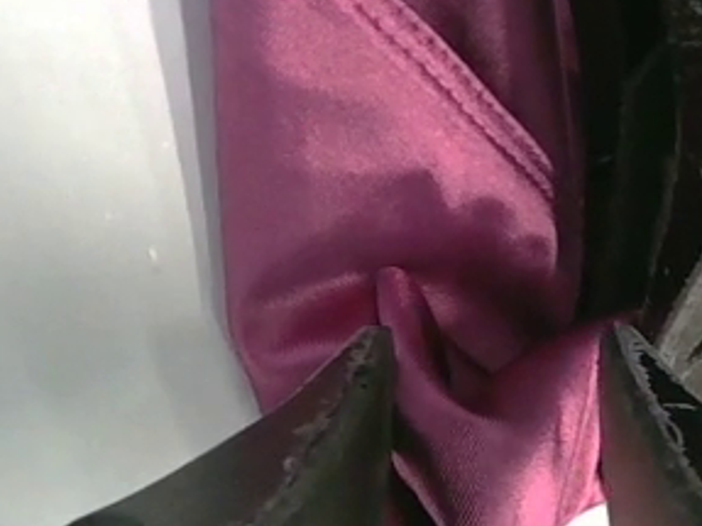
23 cm — is the napkin seen at (377, 59) closer than that to the camera?
yes
point (8, 448) or point (231, 461) nearer to camera
point (231, 461)
Between the napkin seen at (377, 59) and point (59, 218), how far is it, in centimeters? Roughly is fine.
5 cm
